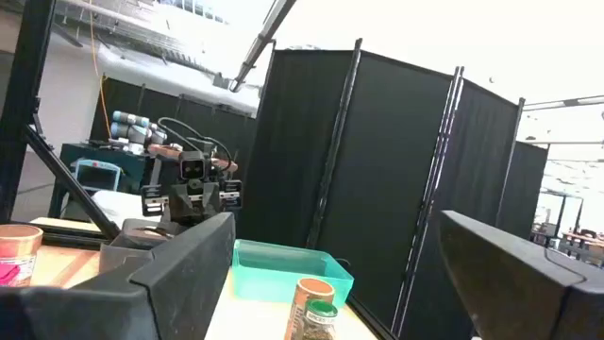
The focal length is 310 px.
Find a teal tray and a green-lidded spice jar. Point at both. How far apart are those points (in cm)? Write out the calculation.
Teal tray: pixel (281, 259), depth ≈ 79.6 cm
Green-lidded spice jar: pixel (322, 312), depth ≈ 38.6 cm
Offset across the image ≈ 9.4 cm
Depth offset = 79.6 − 38.6 = 41.0 cm
Total distance = √(offset across the image² + depth offset²) = √(9.4² + 41.0²) = 42.1 cm
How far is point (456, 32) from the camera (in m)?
2.879
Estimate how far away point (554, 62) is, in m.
2.838
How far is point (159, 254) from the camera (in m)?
0.071
